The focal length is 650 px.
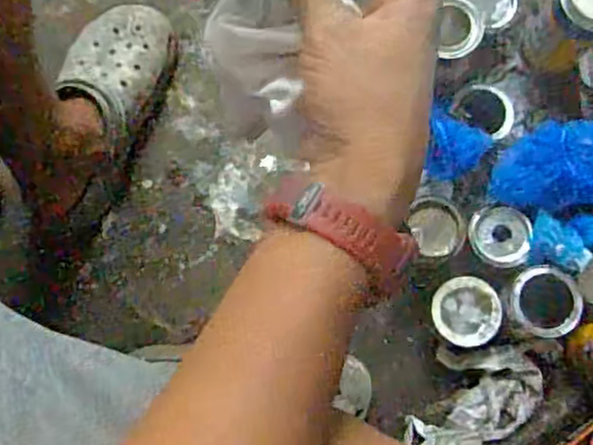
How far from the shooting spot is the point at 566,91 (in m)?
0.792

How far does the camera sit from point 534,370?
2.298 ft

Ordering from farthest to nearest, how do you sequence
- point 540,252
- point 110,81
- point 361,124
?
point 110,81, point 540,252, point 361,124

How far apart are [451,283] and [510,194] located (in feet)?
0.382

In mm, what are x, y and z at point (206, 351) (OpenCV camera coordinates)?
(-42, 61, 314)

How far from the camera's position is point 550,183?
688 mm

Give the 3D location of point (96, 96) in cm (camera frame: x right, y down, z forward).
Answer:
(-21.8, -13.8, 73.3)

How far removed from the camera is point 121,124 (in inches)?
30.39

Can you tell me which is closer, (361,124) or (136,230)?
(361,124)

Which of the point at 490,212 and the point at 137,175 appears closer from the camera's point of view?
the point at 490,212

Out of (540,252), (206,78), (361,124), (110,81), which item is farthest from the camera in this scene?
(206,78)

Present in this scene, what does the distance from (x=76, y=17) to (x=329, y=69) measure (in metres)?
0.662

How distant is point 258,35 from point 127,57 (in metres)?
0.505

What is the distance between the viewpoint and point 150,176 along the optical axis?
2.667ft

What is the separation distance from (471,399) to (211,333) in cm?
49.5

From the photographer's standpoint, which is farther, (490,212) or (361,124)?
(490,212)

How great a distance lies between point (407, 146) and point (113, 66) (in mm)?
561

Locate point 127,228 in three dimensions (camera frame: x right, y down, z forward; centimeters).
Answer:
(-20.4, 0.7, 80.7)

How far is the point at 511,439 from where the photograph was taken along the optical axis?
720mm

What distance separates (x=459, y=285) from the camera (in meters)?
0.702

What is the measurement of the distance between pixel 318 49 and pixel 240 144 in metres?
0.524

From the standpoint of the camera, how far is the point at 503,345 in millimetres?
727

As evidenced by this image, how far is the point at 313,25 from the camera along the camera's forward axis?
1.018ft
